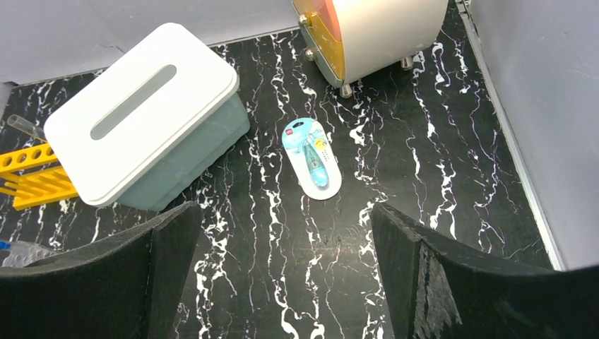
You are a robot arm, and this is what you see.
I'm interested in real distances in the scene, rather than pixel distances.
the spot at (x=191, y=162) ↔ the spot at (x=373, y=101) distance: 34.5 cm
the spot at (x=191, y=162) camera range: 51.7 cm
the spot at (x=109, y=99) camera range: 49.0 cm
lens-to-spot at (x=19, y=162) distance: 57.1 cm
